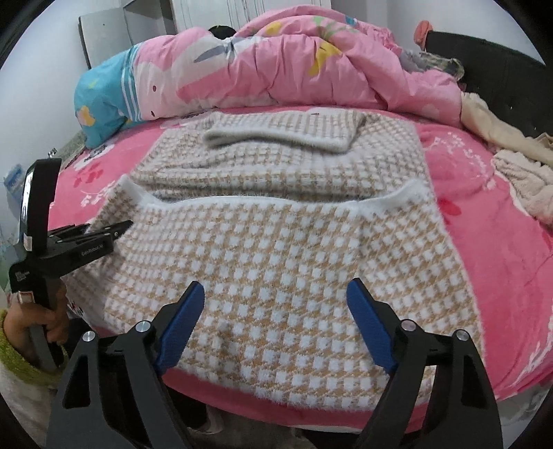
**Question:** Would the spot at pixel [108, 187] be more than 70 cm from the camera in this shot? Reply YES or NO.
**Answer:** NO.

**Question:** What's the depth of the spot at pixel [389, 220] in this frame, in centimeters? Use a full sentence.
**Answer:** The spot at pixel [389, 220] sits 16.7 cm from the camera.

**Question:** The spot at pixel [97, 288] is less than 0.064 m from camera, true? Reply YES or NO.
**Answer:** NO.

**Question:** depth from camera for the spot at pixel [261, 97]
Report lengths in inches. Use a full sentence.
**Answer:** In camera coordinates, the spot at pixel [261, 97] has a depth of 18.6 in.

